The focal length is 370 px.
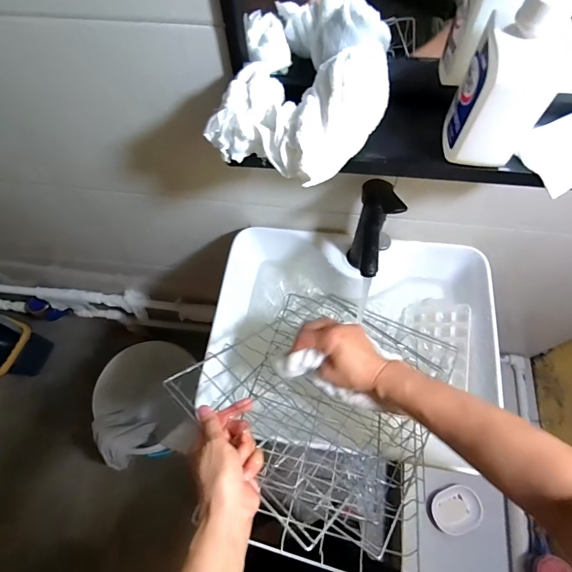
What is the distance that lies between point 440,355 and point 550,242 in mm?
609

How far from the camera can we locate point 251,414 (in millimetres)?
515

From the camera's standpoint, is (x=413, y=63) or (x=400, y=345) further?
(x=400, y=345)

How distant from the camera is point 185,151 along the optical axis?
60.3 centimetres

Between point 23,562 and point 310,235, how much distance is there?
4.816 feet

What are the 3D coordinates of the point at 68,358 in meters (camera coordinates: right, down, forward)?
(-0.879, 0.290, 1.482)

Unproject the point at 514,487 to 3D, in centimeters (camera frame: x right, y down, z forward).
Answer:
(21.1, 18.6, 33.8)

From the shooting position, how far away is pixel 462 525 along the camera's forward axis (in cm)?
102.4

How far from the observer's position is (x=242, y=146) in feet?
1.244

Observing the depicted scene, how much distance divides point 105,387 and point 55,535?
0.700m

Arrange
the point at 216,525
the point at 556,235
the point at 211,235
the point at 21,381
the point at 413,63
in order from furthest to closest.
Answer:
the point at 21,381
the point at 556,235
the point at 211,235
the point at 413,63
the point at 216,525

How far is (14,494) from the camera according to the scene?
126.3 cm

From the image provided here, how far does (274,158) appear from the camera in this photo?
1.191 ft

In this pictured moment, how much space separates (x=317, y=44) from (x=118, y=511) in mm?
1617

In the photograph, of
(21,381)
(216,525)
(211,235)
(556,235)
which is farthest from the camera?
(21,381)

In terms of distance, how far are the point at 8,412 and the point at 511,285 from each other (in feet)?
5.861

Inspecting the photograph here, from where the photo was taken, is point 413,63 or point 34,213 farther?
point 34,213

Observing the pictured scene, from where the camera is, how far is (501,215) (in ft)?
3.465

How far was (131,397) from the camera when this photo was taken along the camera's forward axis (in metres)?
1.087

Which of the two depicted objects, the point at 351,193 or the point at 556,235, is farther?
the point at 556,235

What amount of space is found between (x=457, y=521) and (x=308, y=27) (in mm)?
1231

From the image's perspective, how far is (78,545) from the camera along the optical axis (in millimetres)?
1307

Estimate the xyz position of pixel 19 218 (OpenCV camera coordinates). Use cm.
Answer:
(-77.5, -19.8, 106.6)
